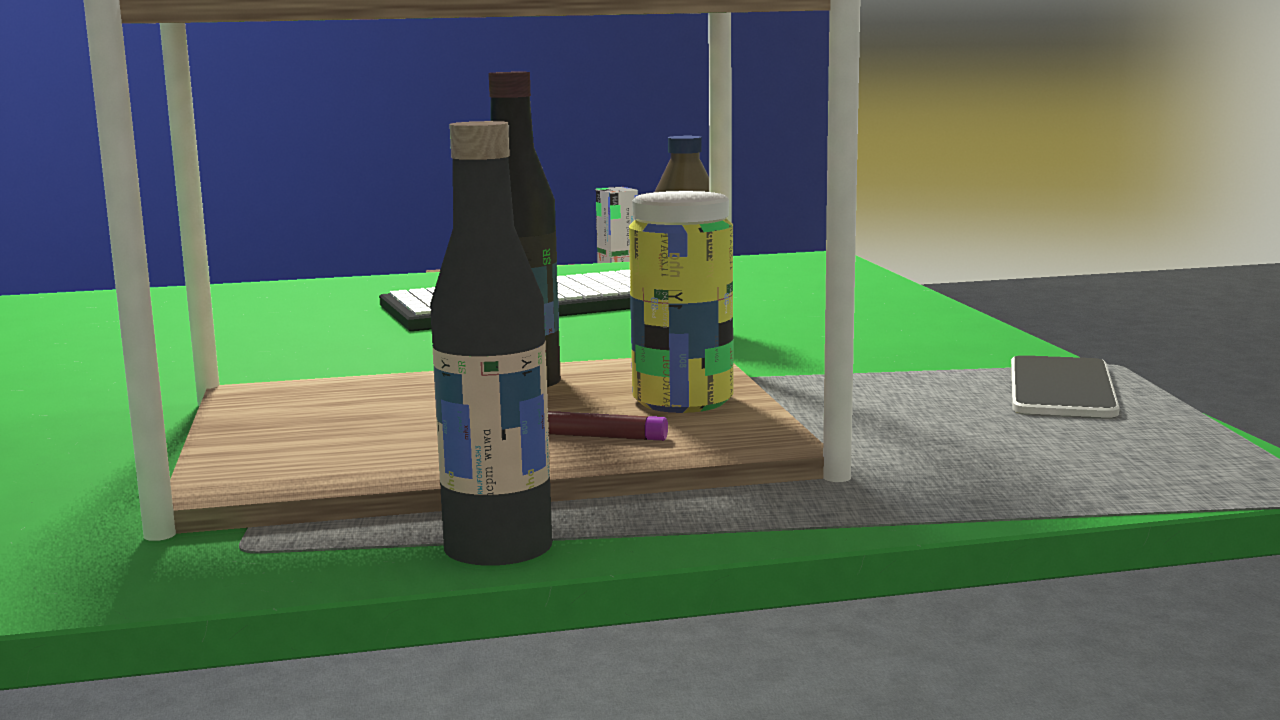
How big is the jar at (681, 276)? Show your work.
True span ≈ 15.2 cm
Endpoints: (681, 191), (681, 412)
Span in the image = 412 - 191 = 221 px
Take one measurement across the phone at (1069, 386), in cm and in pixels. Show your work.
True span ≈ 7.3 cm
Endpoints: (1012, 384), (1113, 389)
Span in the image = √((1113 - 1012)² + (389 - 384)²) = 101 px
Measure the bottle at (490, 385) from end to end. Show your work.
True span ≈ 23.3 cm
Endpoints: (479, 121), (498, 564)
Span in the image = √((498 - 479)² + (564 - 121)²) = 443 px
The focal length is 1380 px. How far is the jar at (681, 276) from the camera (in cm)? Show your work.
Distance from the camera = focal length · true span / span in the image = 1380 · 15.2 / 221 = 94.9 cm
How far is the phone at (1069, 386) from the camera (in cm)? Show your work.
Distance from the camera = focal length · true span / span in the image = 1380 · 7.3 / 101 = 99.7 cm
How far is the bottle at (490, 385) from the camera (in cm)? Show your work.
Distance from the camera = focal length · true span / span in the image = 1380 · 23.3 / 443 = 72.6 cm
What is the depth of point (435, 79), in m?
4.054
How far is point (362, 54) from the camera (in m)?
3.830
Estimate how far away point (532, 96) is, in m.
4.385
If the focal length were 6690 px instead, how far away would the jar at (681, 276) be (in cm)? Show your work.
Distance from the camera = focal length · true span / span in the image = 6690 · 15.2 / 221 = 460.1 cm
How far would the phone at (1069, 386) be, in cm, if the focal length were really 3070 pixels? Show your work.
Distance from the camera = focal length · true span / span in the image = 3070 · 7.3 / 101 = 221.9 cm
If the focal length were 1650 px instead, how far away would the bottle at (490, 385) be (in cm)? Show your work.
Distance from the camera = focal length · true span / span in the image = 1650 · 23.3 / 443 = 86.8 cm
